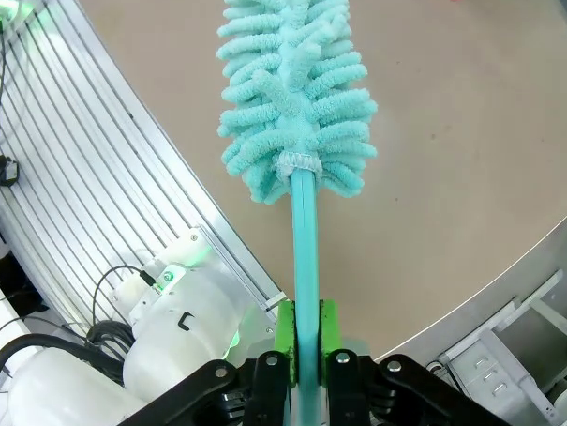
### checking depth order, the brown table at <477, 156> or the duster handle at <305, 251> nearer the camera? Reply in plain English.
The duster handle.

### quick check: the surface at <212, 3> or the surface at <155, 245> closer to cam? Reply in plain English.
the surface at <212, 3>

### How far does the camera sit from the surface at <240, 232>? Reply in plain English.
The camera is 408 millimeters from the surface at <240, 232>.

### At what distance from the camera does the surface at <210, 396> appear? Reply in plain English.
About 85 millimeters.

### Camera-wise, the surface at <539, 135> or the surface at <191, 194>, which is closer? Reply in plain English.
The closer one is the surface at <539, 135>.

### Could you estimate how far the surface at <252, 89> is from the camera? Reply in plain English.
Roughly 133 millimeters.

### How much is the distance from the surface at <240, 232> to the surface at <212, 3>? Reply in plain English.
That's roughly 286 millimeters.

